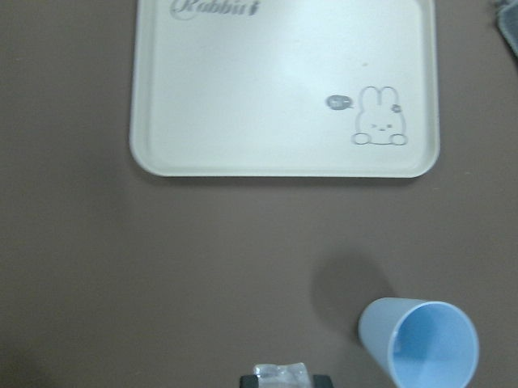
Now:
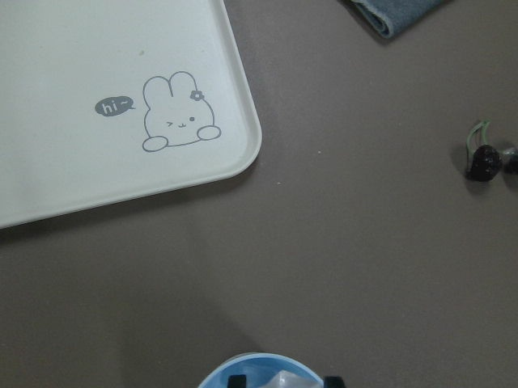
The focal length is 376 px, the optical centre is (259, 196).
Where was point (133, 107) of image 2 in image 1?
[351, 106]
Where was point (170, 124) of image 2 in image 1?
[373, 126]
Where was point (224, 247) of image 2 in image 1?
[393, 225]
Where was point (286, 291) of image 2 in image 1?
[426, 264]
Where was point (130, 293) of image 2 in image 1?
[329, 240]
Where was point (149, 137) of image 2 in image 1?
[358, 132]
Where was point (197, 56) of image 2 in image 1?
[402, 77]
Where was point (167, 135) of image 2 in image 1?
[370, 134]
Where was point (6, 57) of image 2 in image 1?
[268, 43]
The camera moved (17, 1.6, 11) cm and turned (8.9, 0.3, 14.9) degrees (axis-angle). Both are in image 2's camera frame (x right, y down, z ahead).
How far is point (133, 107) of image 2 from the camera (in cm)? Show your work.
Same point in image 1: (351, 106)
Lens distortion: small
Without the rotation = (351, 106) rotated by (-8.9, -0.3, -14.9) degrees = (328, 146)
Disparity in x = 328 − 133 = 195 px
Pixels from centre = 328 − 259 = 69 px
Depth = (focal length × move right − pixels from centre × move ahead) / disparity = (376 × 17 − 69 × 11) / 195 = (6392 − 759) / 195 = 5633 / 195 = 28.9 cm
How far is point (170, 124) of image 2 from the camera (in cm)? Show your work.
Same point in image 1: (373, 126)
Lens distortion: small
Without the rotation = (373, 126) rotated by (-8.9, -0.3, -14.9) degrees = (355, 159)
Disparity in x = 355 − 170 = 185 px
Pixels from centre = 355 − 259 = 96 px
Depth = (focal length × move right − pixels from centre × move ahead) / disparity = (376 × 17 − 96 × 11) / 185 = (6392 − 1056) / 185 = 5336 / 185 = 28.8 cm
